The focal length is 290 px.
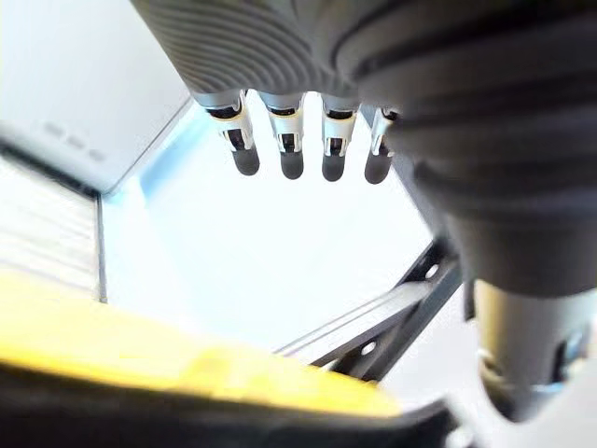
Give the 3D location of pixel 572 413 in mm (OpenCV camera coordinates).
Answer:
(260, 169, 281)

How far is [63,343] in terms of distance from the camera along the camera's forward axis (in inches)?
3.46

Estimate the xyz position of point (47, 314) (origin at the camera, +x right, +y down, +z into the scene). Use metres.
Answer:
(-0.090, 0.026, 0.102)

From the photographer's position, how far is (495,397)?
0.099m

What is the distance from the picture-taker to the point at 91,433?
2.45 inches

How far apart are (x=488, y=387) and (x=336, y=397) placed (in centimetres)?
7.2

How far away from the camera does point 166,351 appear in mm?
107

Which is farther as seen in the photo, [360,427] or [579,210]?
[360,427]

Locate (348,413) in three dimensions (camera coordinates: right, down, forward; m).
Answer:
(0.016, 0.064, 0.109)

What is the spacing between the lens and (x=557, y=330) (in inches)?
2.90

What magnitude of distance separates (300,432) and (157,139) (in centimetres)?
131.0

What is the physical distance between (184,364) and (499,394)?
10.7 centimetres

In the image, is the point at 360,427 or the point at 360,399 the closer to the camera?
the point at 360,427

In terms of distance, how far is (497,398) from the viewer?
0.098 meters

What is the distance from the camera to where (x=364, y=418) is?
10.4cm

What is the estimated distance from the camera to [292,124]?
17.2 centimetres

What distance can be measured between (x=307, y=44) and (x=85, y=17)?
1275 millimetres

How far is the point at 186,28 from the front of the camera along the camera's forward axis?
77 mm

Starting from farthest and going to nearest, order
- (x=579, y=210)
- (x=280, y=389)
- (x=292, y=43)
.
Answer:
(x=280, y=389)
(x=292, y=43)
(x=579, y=210)

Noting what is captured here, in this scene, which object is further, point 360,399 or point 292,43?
point 360,399

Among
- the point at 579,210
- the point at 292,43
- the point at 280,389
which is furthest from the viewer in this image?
the point at 280,389

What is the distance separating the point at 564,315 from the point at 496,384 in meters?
0.039

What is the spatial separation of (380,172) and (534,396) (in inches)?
5.29
